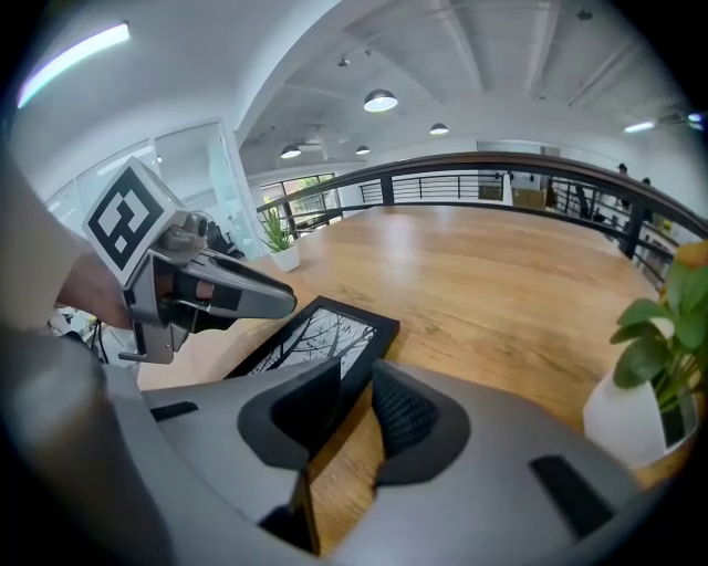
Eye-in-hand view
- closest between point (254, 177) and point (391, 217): point (391, 217)
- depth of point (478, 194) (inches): 159.6
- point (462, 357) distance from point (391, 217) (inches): 21.3
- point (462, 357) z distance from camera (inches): 4.7
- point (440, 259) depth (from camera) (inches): 10.4
